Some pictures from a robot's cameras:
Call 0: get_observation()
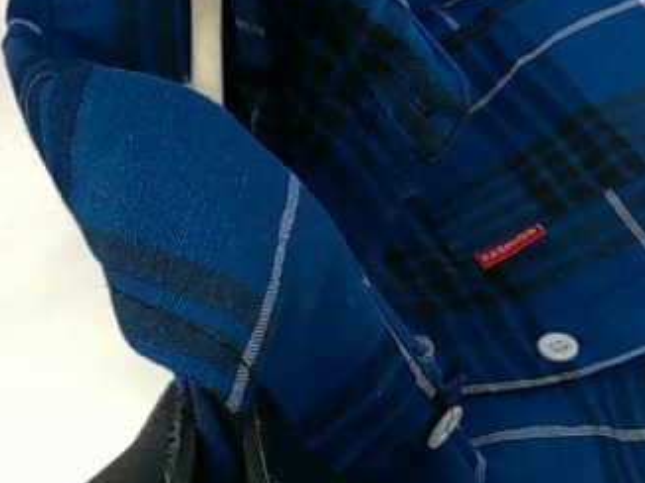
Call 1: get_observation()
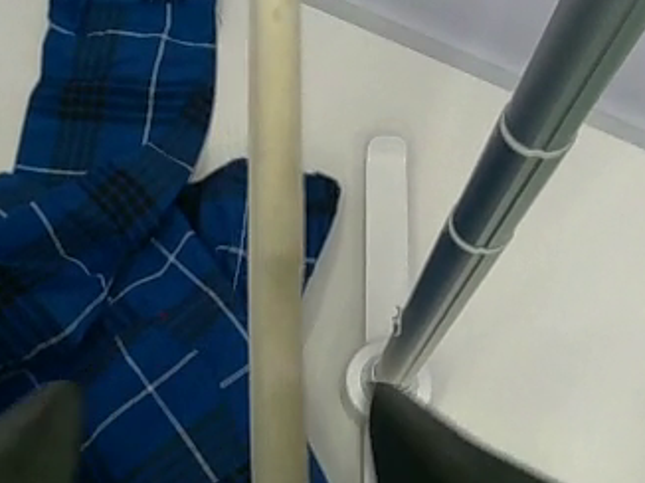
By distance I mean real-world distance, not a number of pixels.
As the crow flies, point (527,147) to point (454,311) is 13.4 centimetres.
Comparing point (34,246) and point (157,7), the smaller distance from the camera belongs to point (34,246).
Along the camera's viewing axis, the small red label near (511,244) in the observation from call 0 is 29.8 centimetres out.
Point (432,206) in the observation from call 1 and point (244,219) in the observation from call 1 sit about 15.0 centimetres from each other.
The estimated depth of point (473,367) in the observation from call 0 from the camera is 27.2 centimetres.
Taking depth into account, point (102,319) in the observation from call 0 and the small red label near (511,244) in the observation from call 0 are 20.1 centimetres apart.
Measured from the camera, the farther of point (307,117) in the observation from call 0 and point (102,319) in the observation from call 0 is point (102,319) in the observation from call 0.
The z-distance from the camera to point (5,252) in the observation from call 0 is 39.7 centimetres.
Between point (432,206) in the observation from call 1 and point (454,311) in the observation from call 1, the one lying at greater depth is point (432,206) in the observation from call 1.
